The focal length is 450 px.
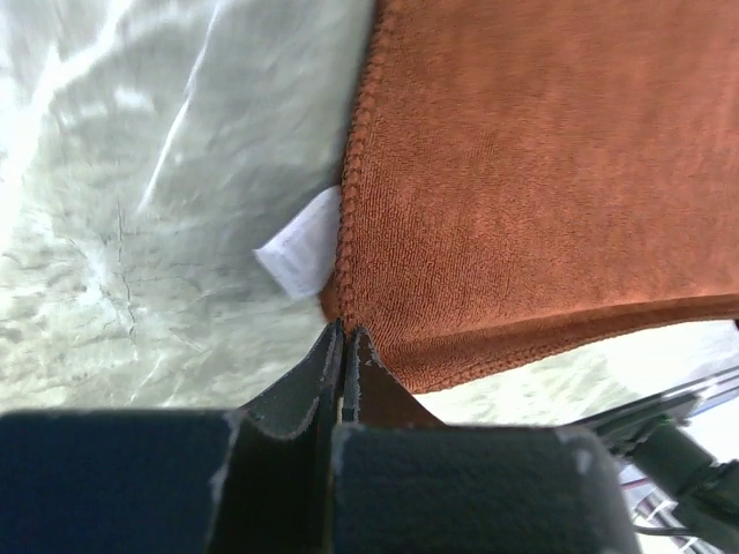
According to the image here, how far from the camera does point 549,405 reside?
1.145ft

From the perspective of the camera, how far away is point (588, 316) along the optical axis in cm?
26.1

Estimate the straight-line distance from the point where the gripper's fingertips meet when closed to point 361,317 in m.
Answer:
0.024

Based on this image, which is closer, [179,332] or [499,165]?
[179,332]

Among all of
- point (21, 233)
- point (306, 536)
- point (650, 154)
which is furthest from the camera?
point (650, 154)

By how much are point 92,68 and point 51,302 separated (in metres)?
0.069

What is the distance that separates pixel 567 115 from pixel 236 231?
0.468 feet

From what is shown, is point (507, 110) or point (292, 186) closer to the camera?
point (292, 186)

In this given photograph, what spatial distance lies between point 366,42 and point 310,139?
34 mm

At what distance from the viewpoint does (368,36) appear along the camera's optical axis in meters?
0.135

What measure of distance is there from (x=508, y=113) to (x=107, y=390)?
0.180 meters

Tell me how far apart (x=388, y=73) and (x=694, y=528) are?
0.494 meters

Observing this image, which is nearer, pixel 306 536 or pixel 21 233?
pixel 306 536

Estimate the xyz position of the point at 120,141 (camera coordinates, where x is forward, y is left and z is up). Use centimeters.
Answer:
(12.0, 6.6, 3.7)

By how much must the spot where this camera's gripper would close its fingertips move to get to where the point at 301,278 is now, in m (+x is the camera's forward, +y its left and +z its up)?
(0.020, 0.019, 0.018)

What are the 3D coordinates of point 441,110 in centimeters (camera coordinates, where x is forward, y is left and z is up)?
(16.0, -2.6, 6.0)

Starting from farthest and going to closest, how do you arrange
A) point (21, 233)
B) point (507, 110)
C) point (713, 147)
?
point (713, 147)
point (507, 110)
point (21, 233)

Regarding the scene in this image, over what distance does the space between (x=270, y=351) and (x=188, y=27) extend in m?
0.118

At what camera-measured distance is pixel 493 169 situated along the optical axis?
7.18 inches

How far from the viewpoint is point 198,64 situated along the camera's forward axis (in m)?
0.119

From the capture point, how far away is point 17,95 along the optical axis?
105 millimetres

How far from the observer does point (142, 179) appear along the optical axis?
0.127 m

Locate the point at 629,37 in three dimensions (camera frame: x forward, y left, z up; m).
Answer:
(0.182, -0.107, 0.099)

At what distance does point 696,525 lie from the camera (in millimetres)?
410

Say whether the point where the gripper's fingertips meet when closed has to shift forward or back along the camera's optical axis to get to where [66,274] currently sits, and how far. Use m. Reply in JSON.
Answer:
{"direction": "back", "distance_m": 0.018}

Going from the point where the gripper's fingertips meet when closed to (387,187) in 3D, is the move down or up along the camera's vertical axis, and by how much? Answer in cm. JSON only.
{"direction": "up", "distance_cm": 5.1}

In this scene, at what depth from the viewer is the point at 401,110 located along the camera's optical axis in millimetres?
152
